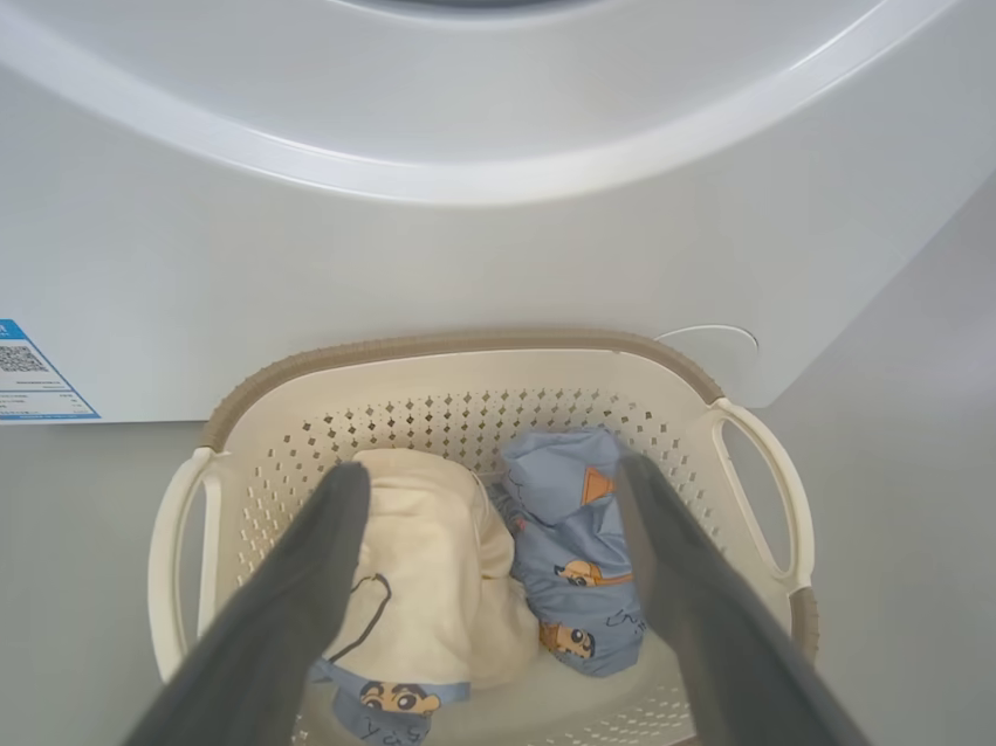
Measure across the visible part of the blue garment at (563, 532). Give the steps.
Real size ≈ 15.4 cm
Opposite edges: (550, 433), (583, 672)
Size in the image = √((583 − 550)² + (672 − 433)²) = 241 px
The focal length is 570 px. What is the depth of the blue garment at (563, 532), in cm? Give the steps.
Depth = focal length × real size ÷ size in the image = 570 × 15.4 ÷ 241 = 36.4 cm
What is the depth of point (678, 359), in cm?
34.9
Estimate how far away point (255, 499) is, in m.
0.319
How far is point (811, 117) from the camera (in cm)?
25.2
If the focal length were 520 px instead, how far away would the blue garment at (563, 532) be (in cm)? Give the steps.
Depth = focal length × real size ÷ size in the image = 520 × 15.4 ÷ 241 = 33.2 cm
